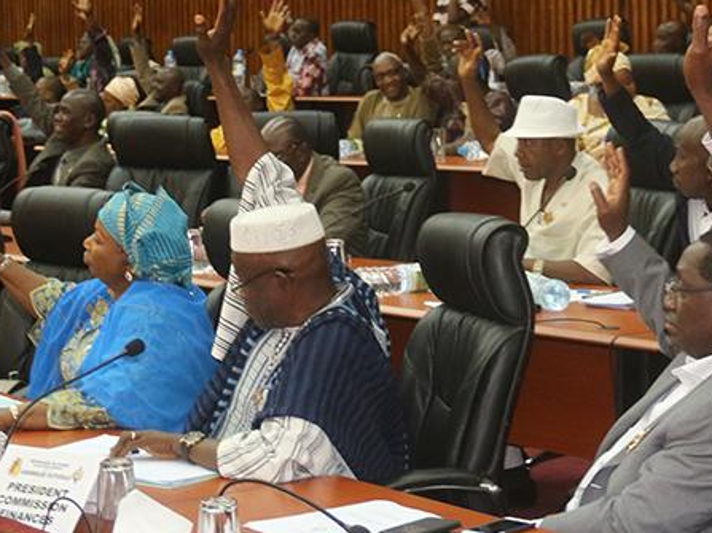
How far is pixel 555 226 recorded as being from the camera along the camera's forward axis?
242 inches

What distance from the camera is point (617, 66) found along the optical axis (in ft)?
25.8

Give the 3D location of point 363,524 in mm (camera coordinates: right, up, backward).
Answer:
(16, -471, -3046)

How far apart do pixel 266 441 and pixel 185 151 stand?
163 inches

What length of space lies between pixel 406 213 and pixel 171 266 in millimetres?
2840

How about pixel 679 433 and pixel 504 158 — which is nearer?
pixel 679 433

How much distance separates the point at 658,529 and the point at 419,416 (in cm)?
111

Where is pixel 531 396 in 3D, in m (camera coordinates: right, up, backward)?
(0.55, -0.41, -5.17)

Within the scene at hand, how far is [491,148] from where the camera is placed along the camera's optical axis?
8.35 m

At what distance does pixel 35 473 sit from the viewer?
2.90 meters

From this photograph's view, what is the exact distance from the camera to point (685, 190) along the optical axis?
5135 mm

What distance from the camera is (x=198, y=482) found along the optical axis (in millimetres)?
3445

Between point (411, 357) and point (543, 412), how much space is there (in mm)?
1065

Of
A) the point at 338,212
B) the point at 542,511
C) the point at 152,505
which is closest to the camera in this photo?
the point at 152,505

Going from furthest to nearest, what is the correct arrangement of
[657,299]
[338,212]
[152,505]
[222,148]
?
[222,148] → [338,212] → [657,299] → [152,505]

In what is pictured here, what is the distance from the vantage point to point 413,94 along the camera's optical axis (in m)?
9.89

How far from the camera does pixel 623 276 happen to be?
4.25 meters

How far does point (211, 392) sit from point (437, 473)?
2.05ft

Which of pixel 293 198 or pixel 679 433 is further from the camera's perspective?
pixel 293 198

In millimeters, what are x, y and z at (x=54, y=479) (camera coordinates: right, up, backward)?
(-507, -359, -2859)

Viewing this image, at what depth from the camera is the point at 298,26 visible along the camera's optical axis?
13.2 m

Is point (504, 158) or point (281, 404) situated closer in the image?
point (281, 404)

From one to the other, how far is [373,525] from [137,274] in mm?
1426
